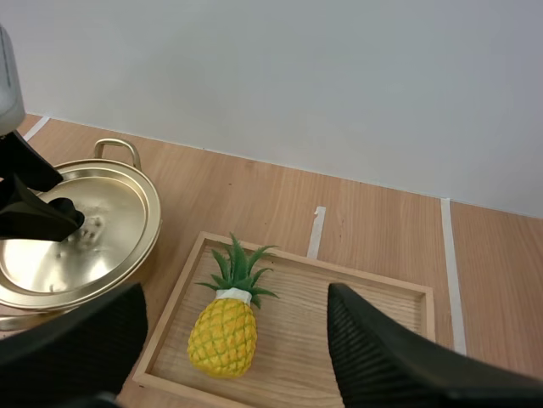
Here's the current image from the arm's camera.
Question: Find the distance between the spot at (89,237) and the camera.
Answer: 31 centimeters.

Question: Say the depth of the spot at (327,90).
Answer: 37 centimeters.

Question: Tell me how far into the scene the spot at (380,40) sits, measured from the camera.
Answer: 31 centimeters.

